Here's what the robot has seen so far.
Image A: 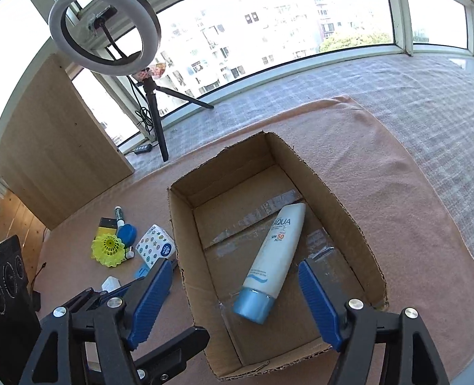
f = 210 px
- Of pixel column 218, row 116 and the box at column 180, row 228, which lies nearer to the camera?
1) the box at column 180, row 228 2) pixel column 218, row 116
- 1
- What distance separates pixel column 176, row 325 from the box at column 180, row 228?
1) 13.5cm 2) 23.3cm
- 1
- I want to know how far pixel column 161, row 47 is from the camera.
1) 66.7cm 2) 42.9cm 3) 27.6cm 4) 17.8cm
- 2
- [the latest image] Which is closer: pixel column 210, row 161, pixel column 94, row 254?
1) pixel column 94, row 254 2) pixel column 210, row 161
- 2
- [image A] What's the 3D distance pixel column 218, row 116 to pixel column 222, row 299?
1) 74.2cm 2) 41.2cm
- 2
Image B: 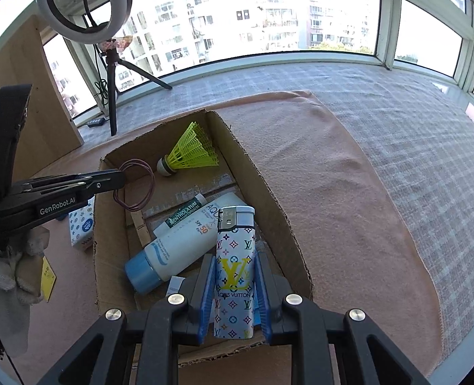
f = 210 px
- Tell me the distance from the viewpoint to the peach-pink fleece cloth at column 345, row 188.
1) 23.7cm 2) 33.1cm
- 1
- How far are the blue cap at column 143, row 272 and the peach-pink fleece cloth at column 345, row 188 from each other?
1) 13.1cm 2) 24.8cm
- 2
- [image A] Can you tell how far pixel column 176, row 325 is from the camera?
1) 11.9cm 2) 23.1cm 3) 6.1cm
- 2
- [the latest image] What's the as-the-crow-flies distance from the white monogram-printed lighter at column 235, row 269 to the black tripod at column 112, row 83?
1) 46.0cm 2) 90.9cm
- 1
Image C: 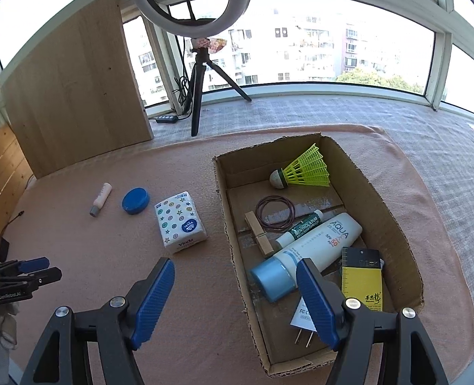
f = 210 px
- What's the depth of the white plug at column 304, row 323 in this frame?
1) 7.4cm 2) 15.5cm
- 2
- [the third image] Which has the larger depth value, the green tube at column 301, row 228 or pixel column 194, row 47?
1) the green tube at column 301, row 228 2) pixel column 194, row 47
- 2
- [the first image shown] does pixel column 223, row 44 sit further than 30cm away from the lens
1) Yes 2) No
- 1
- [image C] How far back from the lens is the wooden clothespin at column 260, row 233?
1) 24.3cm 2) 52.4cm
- 1
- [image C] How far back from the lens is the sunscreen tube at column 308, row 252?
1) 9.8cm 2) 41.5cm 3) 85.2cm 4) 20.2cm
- 4
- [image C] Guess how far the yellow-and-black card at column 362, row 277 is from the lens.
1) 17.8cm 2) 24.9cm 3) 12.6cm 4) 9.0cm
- 1
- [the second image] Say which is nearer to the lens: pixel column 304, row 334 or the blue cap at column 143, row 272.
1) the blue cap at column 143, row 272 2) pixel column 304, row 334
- 2
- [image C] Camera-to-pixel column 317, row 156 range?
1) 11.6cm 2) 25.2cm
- 2
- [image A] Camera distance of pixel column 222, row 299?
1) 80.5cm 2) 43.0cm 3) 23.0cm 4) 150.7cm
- 3
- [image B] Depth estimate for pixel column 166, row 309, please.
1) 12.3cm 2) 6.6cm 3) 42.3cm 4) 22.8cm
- 2
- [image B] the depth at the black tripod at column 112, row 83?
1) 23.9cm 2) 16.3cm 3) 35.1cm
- 3
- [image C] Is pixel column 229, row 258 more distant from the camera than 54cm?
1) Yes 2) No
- 2
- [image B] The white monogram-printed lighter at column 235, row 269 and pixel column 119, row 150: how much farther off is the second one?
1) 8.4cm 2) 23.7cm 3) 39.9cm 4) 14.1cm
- 4
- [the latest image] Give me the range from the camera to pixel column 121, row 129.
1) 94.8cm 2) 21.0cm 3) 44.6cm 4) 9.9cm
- 3
